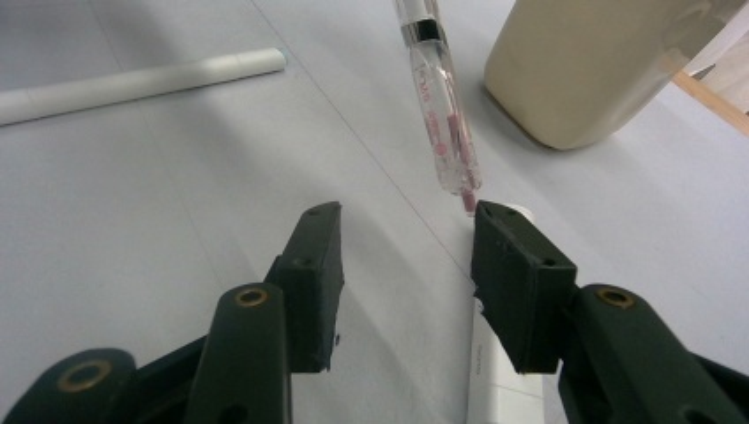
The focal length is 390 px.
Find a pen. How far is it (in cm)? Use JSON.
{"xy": [438, 106], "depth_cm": 11.5}
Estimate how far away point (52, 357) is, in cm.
11.9
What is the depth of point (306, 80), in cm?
22.2
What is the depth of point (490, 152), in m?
0.221
